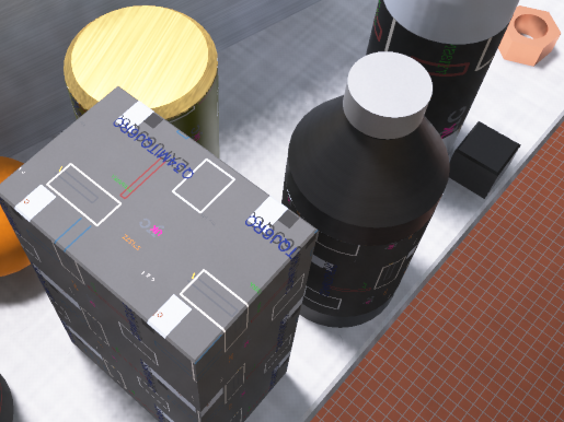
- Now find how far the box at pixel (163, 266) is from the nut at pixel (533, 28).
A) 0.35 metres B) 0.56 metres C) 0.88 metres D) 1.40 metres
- A)
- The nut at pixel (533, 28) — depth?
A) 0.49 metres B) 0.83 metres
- A)
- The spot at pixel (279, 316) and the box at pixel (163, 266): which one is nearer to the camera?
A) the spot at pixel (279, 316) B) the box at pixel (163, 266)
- B)
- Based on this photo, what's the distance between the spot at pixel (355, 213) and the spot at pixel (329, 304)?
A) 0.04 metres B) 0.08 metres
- B)
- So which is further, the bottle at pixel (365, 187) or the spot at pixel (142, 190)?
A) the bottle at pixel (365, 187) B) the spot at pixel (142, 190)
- A)
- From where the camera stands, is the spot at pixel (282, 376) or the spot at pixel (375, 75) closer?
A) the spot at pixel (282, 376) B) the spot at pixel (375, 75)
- B)
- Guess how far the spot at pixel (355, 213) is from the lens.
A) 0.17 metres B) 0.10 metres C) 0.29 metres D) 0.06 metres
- C)
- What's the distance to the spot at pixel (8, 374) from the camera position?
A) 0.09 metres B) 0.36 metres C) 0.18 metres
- B)
